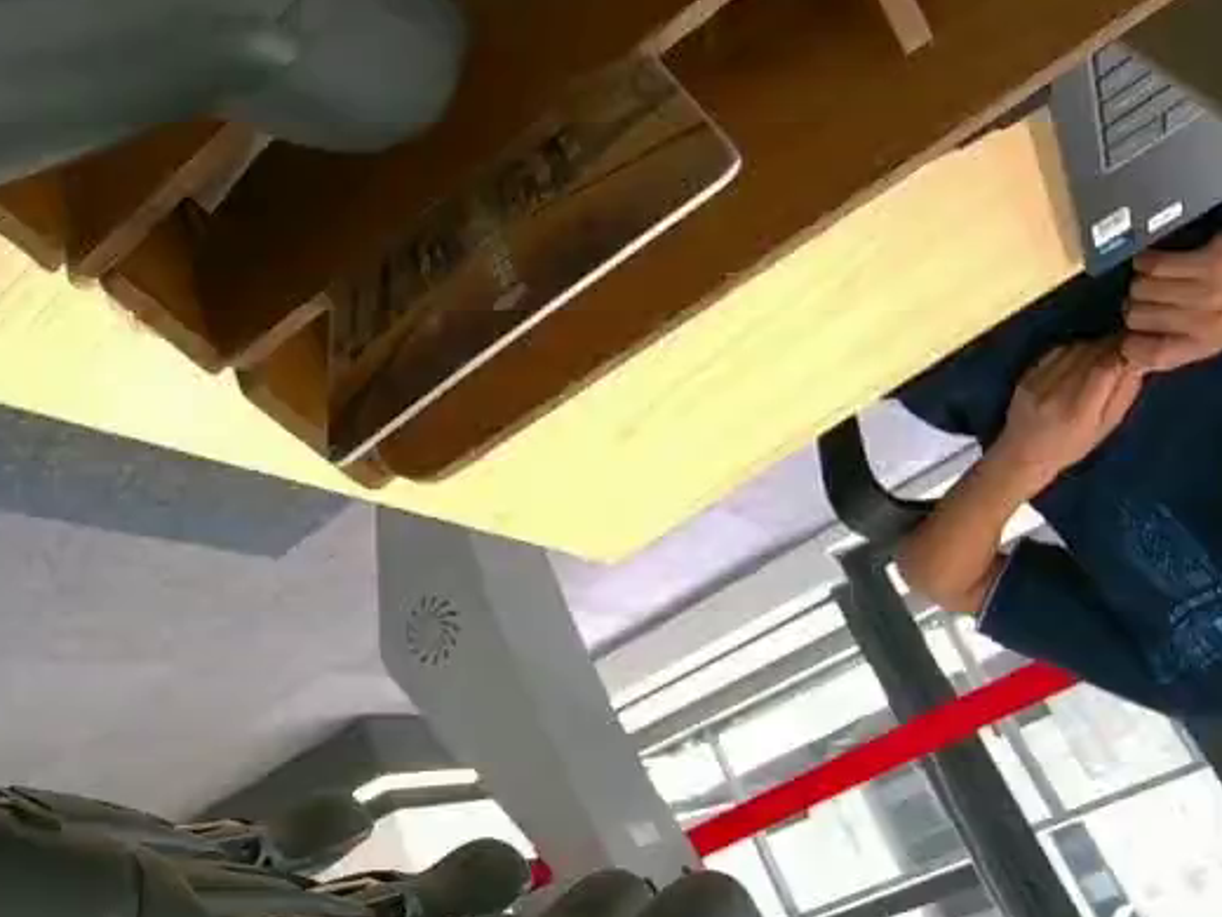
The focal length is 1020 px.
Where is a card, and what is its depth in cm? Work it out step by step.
Pixel: (522, 231)
Edge pixels: (329, 376), (697, 102)
Apparent size = sqrt((697 - 329)**2 + (376 - 102)**2) = 459 px
Real size ~ 5.3 cm
Distance = focal length * real size / apparent size = 1020 * 5.3 / 459 = 11.8 cm
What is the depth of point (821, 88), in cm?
13.5
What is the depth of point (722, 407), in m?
0.488
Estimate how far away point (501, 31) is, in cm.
13.4
